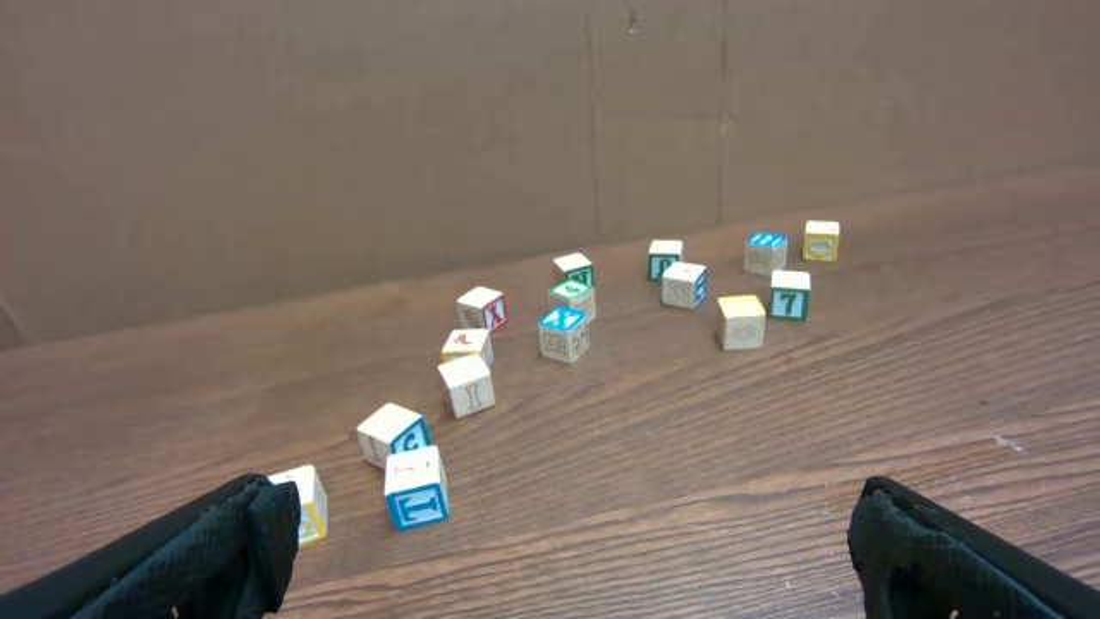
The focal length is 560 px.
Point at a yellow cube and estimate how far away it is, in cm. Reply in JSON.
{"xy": [822, 231], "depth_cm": 54.0}
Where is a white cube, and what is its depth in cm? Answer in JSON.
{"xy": [468, 379], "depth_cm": 38.4}
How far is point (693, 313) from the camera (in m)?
0.486
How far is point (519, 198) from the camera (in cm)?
61.5
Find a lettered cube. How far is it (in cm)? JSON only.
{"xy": [418, 506], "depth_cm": 30.5}
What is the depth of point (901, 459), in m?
0.318
